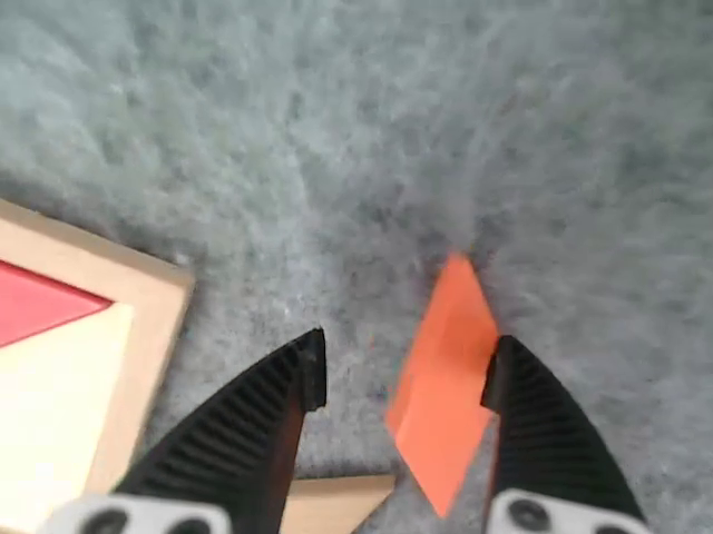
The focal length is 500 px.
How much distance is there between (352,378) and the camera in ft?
0.453

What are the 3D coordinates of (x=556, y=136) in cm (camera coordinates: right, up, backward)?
(4.4, 2.7, -10.9)

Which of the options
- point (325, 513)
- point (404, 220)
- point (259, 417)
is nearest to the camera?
point (259, 417)

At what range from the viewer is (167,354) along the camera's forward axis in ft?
0.424

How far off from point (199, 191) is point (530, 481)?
3.51 inches

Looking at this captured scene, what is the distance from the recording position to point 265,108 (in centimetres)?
10.9

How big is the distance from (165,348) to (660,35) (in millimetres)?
129

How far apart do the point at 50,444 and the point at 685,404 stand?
0.587ft

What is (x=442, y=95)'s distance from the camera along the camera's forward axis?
106 mm

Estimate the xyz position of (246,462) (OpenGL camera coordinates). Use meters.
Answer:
(-0.018, -0.034, -0.087)

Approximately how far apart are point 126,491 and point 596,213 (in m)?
0.109

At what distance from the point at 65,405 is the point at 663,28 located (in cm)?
17.0

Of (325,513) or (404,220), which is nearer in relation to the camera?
(404,220)

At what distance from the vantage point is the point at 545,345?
0.132m

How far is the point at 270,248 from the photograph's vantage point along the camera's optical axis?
0.123m

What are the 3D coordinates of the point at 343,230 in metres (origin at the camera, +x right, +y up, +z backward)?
(-0.002, 0.007, -0.120)

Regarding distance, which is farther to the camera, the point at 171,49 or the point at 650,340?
the point at 650,340

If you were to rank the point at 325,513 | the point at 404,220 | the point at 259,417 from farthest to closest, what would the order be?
1. the point at 325,513
2. the point at 404,220
3. the point at 259,417

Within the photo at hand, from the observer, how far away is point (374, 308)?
0.129m

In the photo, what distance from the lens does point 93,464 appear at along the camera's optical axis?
14.9 centimetres

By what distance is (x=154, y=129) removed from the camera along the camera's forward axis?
11.1 centimetres

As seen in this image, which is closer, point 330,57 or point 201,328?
point 330,57
